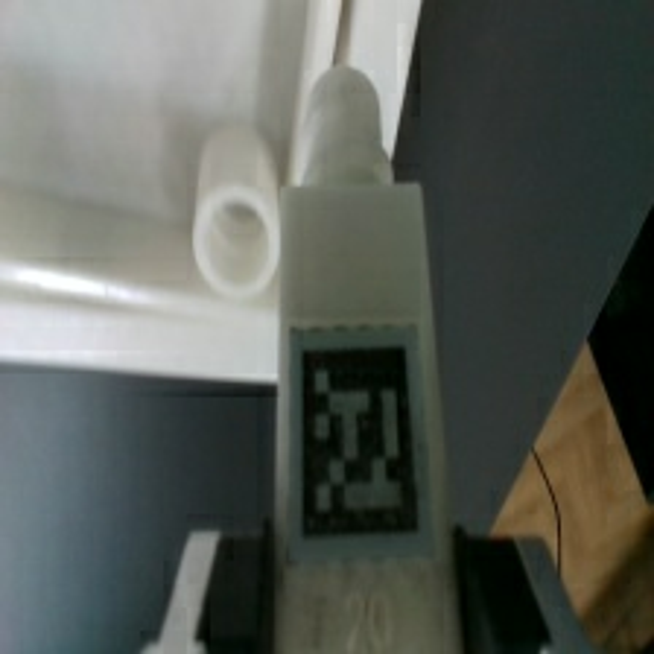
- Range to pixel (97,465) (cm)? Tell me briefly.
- About 26.3 cm.
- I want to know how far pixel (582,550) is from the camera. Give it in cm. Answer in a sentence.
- The camera is 188.8 cm from pixel (582,550).
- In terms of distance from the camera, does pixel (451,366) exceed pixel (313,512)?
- yep
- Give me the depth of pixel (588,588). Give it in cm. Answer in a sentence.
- I'd estimate 201.2 cm.
